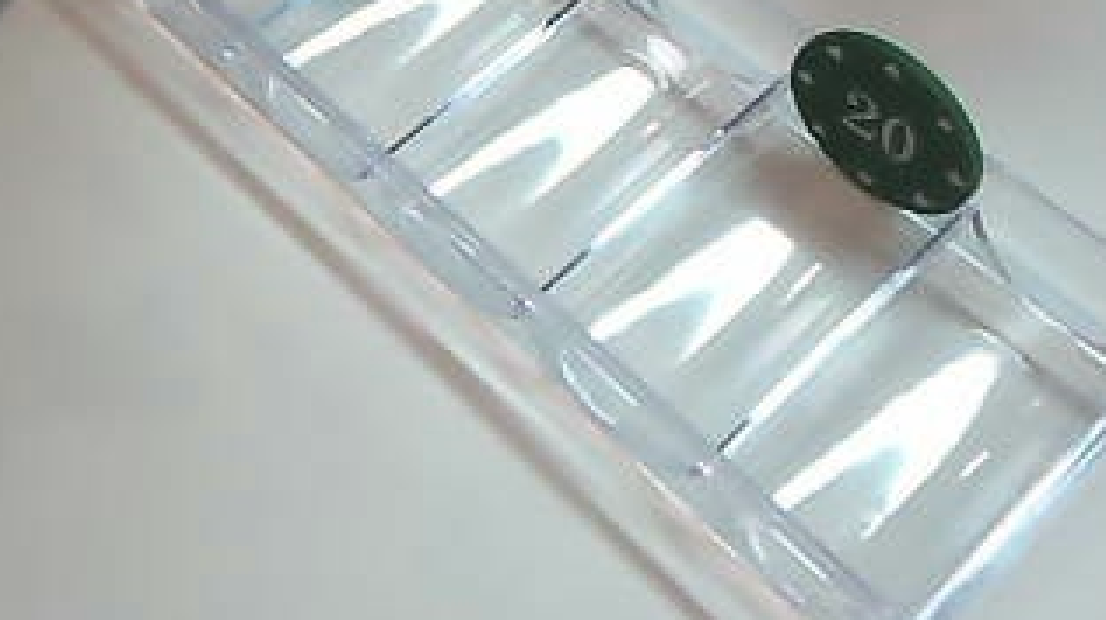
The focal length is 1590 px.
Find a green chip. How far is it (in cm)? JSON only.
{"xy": [876, 106], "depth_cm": 27.8}
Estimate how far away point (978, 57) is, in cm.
31.3
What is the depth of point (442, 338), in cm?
28.9
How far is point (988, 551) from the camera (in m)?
0.261
